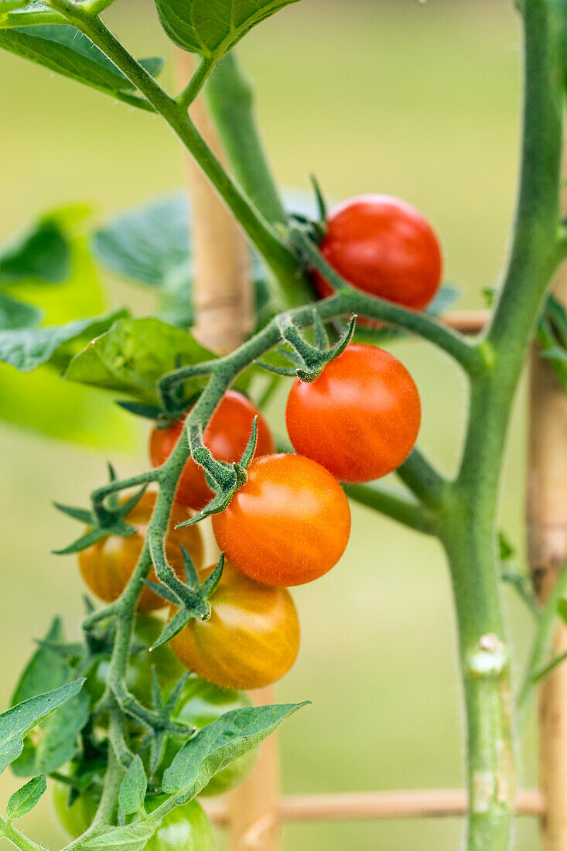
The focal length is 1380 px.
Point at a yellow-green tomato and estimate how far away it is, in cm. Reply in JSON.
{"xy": [205, 713], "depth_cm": 27.9}
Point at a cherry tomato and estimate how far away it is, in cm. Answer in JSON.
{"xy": [356, 415], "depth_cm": 26.4}
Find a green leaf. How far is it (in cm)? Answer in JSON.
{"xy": [61, 722], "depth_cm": 27.2}
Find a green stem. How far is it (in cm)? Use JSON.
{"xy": [242, 135], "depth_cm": 35.6}
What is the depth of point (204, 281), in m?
0.41
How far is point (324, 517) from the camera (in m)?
0.26
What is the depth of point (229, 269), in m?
0.41
